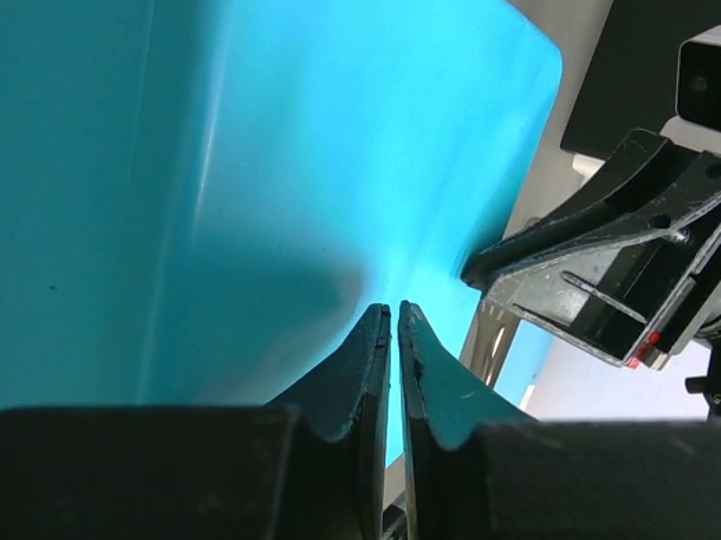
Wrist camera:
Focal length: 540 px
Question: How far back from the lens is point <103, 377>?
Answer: 4.0 inches, roughly.

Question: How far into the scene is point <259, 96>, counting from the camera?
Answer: The depth is 3.5 inches.

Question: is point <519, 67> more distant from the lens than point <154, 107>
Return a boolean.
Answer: True

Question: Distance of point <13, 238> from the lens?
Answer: I'd say 4.2 inches.

